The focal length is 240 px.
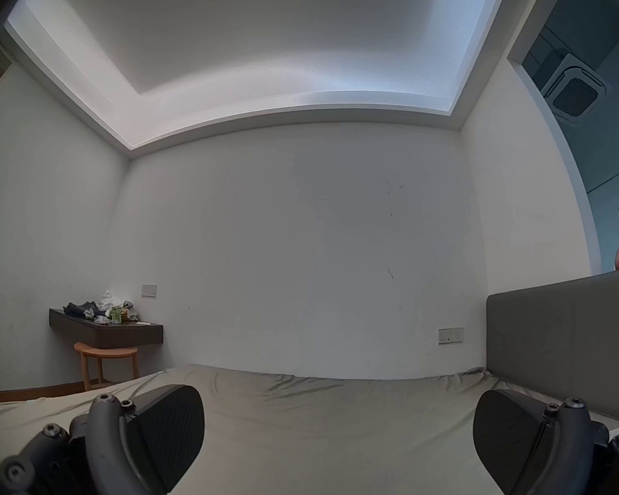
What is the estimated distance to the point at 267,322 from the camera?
4.693ft

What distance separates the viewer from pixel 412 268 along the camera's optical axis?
54.09 inches

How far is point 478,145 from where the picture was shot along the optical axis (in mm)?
1342

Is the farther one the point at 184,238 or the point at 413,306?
the point at 184,238

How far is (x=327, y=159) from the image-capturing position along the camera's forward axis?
167.4 cm

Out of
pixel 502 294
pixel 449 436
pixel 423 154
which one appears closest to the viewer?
pixel 449 436

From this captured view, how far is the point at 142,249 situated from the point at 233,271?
0.978m

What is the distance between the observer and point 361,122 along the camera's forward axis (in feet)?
5.694

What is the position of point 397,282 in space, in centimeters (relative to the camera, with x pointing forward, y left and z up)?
(136.8, -53.0, -20.9)

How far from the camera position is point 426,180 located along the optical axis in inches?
59.81

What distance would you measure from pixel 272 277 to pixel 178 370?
2.799ft

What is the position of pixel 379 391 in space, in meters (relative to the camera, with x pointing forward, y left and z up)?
(1.016, -0.338, -0.724)

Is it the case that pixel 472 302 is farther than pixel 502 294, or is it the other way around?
pixel 472 302

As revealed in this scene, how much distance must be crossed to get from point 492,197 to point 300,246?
4.286 ft

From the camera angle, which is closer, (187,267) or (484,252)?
(484,252)

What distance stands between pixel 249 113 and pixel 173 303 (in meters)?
1.572

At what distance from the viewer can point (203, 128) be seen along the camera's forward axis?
184.1cm

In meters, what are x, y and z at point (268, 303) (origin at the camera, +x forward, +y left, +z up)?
(1.461, 0.263, -0.346)

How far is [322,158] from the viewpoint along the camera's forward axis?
1.683m

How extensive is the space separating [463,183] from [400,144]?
554mm

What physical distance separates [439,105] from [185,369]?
2.728 metres

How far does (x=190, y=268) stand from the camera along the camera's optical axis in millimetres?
1620

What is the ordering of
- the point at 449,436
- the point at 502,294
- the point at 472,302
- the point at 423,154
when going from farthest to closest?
the point at 423,154 → the point at 472,302 → the point at 502,294 → the point at 449,436
